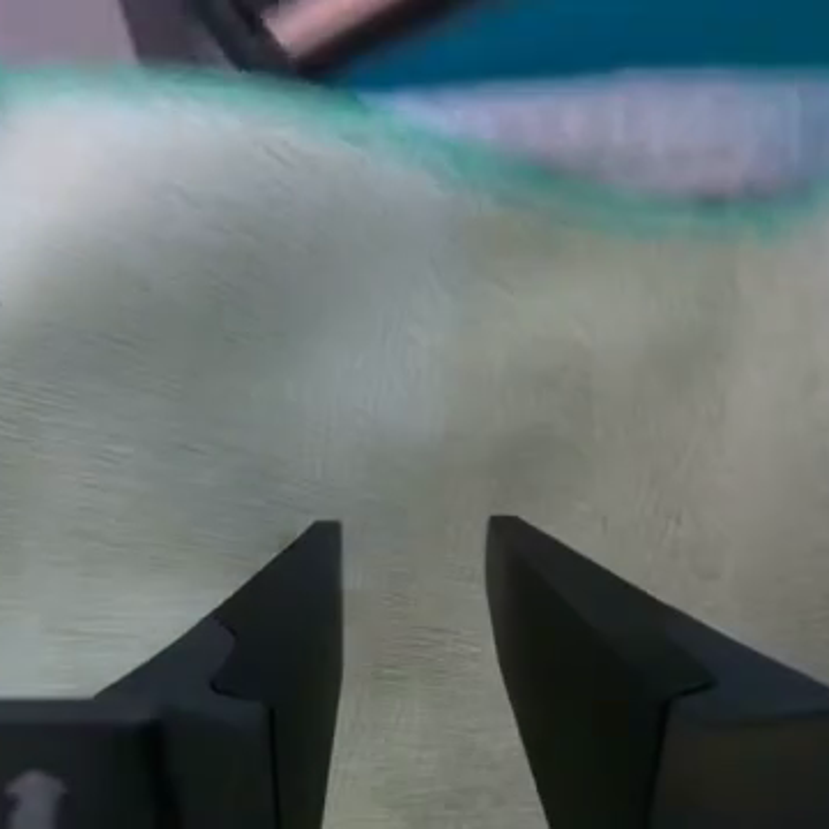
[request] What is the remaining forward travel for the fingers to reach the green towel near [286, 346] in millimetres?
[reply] 62 millimetres.
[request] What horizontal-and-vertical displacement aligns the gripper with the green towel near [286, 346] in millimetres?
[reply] 22 millimetres to the left / 15 millimetres up.
